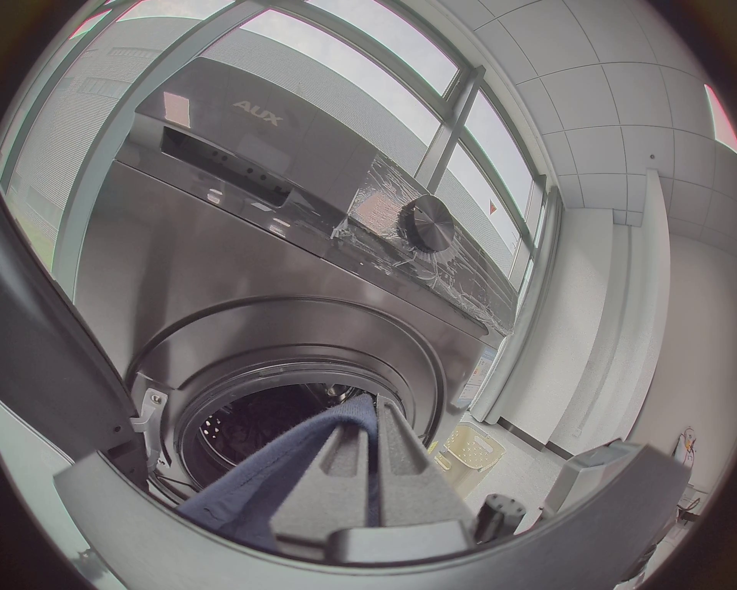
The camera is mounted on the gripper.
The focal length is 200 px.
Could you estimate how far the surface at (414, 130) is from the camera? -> 100.9 cm
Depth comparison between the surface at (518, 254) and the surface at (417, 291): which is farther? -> the surface at (518, 254)
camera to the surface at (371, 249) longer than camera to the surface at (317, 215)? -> yep
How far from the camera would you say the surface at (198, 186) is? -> 10.6 cm
